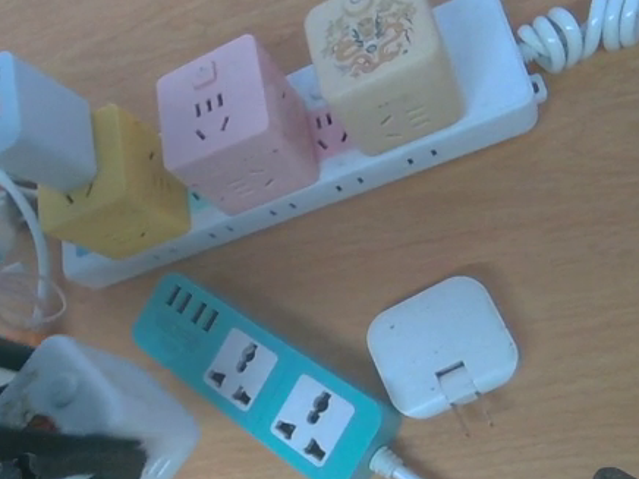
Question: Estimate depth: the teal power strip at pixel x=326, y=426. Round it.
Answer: 28 centimeters

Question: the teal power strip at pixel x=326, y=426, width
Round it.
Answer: 5 centimeters

